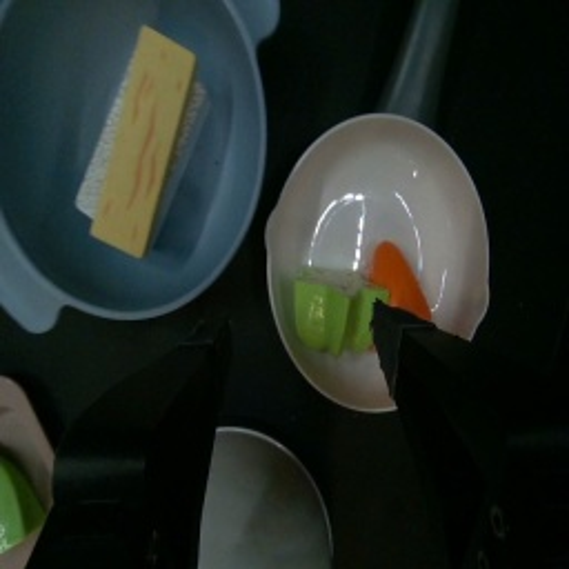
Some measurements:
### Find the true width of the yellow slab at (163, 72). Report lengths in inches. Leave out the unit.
1.0

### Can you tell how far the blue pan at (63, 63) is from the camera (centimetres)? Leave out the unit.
17.3

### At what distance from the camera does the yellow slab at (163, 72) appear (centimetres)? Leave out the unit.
15.6

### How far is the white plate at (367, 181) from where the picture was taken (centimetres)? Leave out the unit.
20.6

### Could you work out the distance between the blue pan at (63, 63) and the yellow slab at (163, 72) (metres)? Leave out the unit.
0.059

